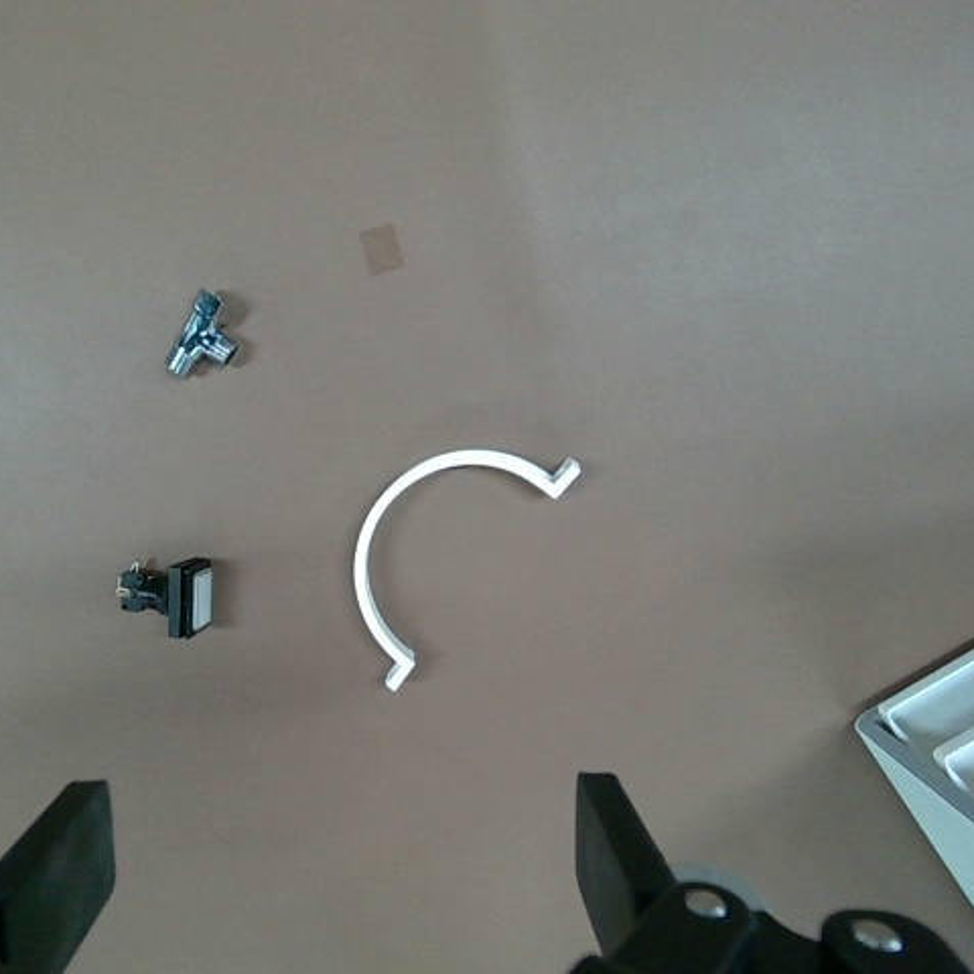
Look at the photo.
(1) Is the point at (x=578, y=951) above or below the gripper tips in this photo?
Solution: below
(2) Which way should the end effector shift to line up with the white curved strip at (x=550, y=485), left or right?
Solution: right
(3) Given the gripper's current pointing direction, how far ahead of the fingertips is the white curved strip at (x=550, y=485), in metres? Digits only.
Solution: 0.356
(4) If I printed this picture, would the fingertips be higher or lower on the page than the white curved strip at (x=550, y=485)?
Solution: lower
